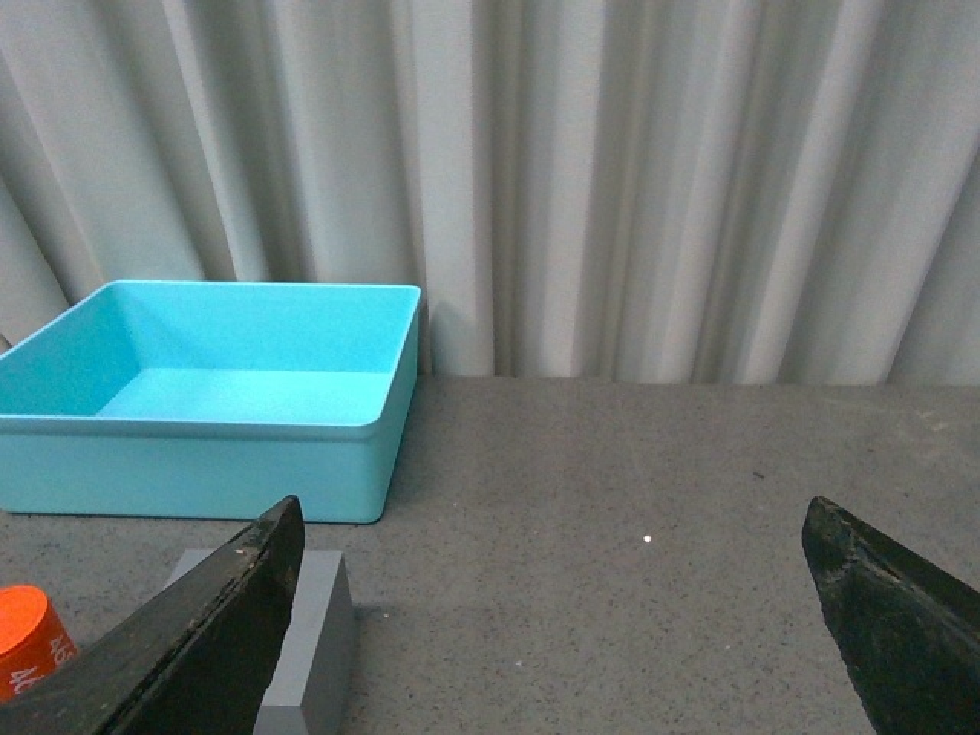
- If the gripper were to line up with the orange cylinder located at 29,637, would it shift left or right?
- Compared with the jaws, the orange cylinder located at 29,637 is off to the left.
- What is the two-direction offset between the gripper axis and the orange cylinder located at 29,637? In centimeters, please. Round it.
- Aligning the claw with the orange cylinder located at 29,637 in the tool frame takes 23 cm to the left and 19 cm down.
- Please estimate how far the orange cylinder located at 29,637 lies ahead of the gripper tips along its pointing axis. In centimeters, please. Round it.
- The orange cylinder located at 29,637 lies ahead of the gripper tips, along the gripper axis, by 11 cm.
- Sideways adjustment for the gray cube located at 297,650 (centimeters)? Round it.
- Relative to the jaws, the side-to-side position of the gray cube located at 297,650 is 10 cm to the left.
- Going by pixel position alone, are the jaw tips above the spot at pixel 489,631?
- Yes.
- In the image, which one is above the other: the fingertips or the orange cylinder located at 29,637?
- In the image, the fingertips are above the orange cylinder located at 29,637.
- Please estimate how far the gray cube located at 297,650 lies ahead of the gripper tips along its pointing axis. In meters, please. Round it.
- To be level with the gray cube located at 297,650, the gripper must still advance 0.11 m.
